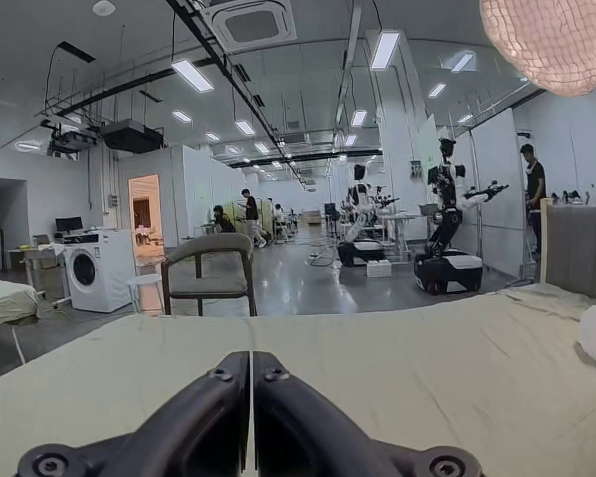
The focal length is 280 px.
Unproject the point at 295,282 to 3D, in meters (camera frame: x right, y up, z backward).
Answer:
(-0.030, -0.583, -3.722)

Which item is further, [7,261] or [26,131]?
[26,131]

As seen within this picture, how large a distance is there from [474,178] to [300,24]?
482.9 cm

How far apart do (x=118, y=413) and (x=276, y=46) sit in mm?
7494

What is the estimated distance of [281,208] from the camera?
801.0 centimetres

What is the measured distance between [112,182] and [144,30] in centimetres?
449.1

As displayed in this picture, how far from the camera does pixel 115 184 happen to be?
699.1cm

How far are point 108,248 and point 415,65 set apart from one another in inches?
313.20

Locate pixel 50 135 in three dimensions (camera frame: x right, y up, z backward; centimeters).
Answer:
(-679.2, 293.8, -530.3)

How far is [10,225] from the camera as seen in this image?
4.662 meters

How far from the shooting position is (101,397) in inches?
18.69

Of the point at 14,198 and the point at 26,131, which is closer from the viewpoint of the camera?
the point at 14,198

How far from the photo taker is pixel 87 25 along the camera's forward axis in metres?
3.413

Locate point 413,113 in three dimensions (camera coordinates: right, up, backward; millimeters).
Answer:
(2742, 2792, -5708)

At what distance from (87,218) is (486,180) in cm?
912.8

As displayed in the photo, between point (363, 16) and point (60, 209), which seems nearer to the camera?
point (363, 16)

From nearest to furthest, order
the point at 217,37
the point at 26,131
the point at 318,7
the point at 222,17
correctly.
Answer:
the point at 222,17, the point at 217,37, the point at 318,7, the point at 26,131

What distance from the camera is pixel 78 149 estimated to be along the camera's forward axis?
5.871m

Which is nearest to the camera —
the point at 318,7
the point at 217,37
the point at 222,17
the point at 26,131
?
the point at 222,17

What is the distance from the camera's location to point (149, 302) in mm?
2916

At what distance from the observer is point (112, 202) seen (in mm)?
6843

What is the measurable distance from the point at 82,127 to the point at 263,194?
5602 mm

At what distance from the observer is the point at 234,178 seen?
8.244m
